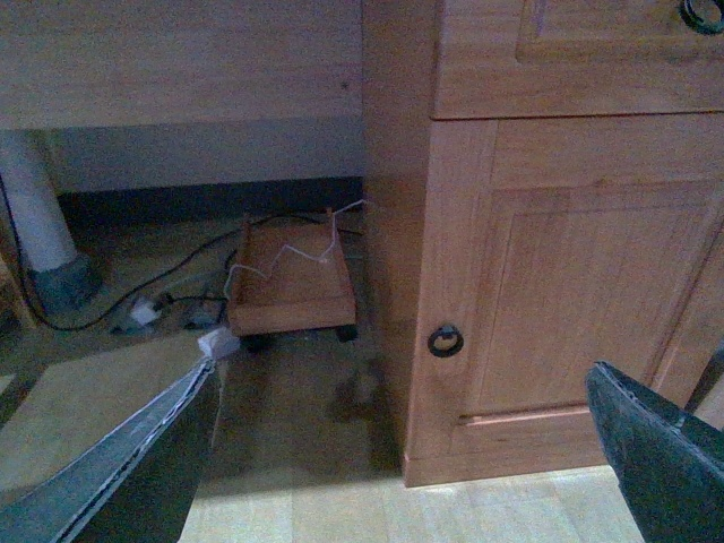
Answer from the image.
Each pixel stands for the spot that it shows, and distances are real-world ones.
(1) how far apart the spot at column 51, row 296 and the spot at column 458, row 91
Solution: Straight line: 1276mm.
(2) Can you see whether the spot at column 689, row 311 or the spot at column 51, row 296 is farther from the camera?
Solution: the spot at column 51, row 296
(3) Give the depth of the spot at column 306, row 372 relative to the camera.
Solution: The depth is 958mm.
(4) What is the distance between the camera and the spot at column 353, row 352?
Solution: I'd estimate 1009mm.
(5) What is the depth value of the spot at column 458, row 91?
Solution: Depth: 364mm.
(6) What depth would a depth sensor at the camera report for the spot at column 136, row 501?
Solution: Somewhere near 71mm.
